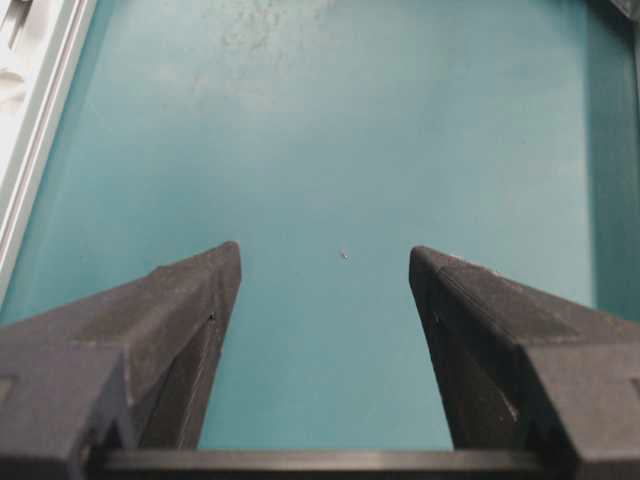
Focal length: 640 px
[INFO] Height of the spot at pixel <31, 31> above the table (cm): 3
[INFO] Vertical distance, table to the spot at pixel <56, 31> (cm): 3
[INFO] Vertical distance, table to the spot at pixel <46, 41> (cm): 3
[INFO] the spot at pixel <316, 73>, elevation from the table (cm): 0
